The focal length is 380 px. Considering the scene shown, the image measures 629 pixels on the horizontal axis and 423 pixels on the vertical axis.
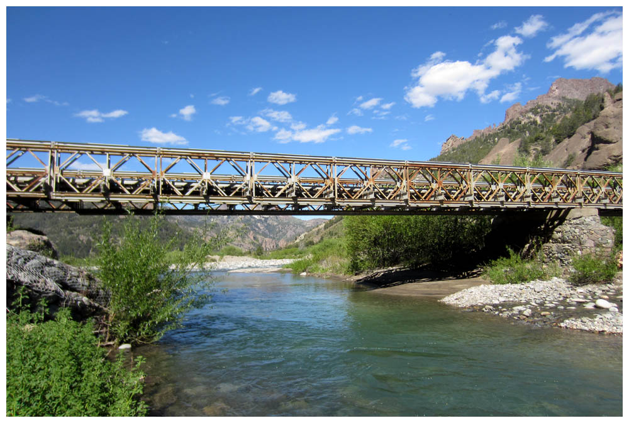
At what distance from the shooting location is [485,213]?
24.2 meters

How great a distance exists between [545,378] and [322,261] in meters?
36.4

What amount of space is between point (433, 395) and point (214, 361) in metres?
5.74

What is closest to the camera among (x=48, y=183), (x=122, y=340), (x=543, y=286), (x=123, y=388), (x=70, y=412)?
(x=70, y=412)

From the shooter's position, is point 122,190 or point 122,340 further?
point 122,190

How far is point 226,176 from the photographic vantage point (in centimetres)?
1777

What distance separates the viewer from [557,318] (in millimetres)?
14016

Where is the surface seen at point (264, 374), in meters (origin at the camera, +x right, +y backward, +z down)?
(-1.24, -9.39, 4.04)

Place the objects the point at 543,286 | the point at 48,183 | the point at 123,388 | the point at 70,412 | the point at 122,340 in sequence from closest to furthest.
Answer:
1. the point at 70,412
2. the point at 123,388
3. the point at 122,340
4. the point at 48,183
5. the point at 543,286

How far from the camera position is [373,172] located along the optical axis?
1989cm

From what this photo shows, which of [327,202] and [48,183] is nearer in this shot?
[48,183]

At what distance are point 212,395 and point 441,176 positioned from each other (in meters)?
17.3

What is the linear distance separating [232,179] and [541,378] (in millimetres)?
14038

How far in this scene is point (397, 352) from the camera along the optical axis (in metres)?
11.1

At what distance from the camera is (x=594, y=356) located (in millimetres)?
10039

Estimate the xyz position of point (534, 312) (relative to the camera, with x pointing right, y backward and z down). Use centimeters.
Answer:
(885, -1522, 404)

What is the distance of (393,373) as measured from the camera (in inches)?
372

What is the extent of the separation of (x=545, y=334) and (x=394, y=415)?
8.14 meters

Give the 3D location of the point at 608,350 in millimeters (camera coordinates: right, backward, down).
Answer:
(8182, -10547, 3868)

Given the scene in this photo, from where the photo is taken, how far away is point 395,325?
48.4 ft

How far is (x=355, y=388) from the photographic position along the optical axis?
850cm

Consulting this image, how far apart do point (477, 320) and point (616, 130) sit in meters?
52.9

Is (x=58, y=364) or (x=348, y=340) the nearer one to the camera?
(x=58, y=364)
